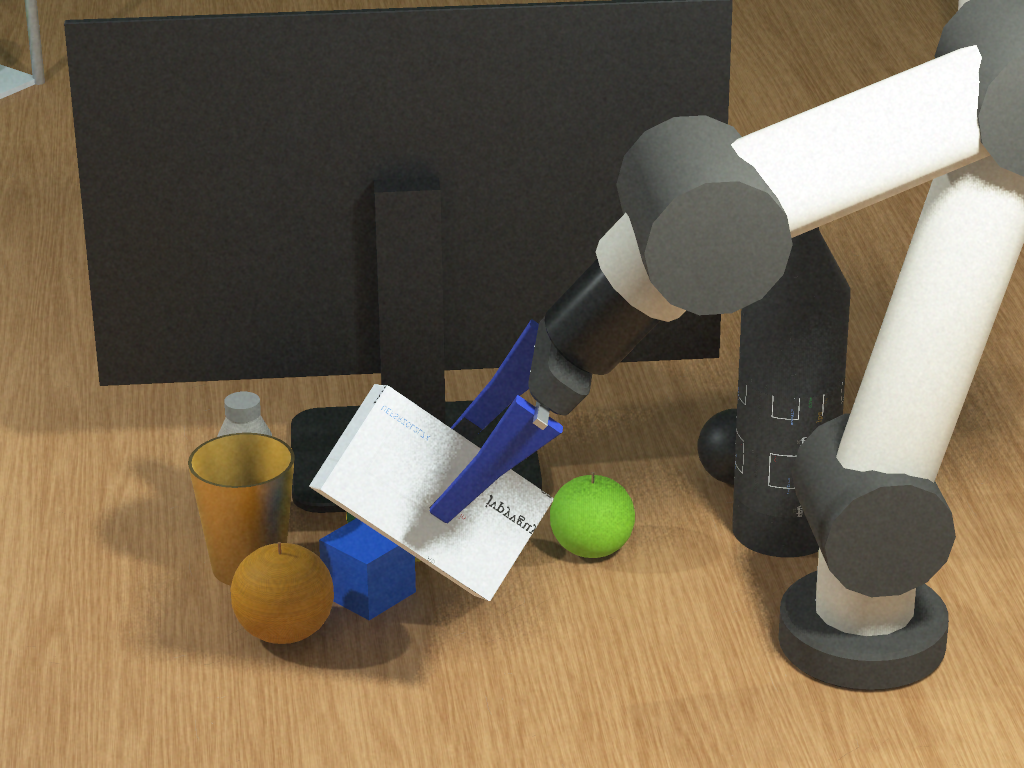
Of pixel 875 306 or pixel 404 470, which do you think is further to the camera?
pixel 875 306

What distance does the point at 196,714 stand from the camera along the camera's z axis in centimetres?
200.4

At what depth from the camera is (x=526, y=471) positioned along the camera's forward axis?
7.525 ft

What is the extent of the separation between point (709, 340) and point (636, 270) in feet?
1.679

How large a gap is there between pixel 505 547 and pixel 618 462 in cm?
38.5

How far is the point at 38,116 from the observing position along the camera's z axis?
3.004m

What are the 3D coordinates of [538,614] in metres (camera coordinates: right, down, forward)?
(0.022, 0.188, 2.119)

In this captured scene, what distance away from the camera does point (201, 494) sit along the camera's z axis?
2114mm

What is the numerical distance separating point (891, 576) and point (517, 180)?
481 mm

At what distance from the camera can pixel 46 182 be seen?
9.341 feet

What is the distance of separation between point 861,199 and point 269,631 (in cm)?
59.7

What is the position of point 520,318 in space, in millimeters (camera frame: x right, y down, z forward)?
(7, -57, 2266)

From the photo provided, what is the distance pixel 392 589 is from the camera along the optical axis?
6.964 ft

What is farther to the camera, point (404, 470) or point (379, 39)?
point (379, 39)

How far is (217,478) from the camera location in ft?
7.121

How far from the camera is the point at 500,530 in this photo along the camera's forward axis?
6.415ft

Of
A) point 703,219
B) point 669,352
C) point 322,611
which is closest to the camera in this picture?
point 703,219
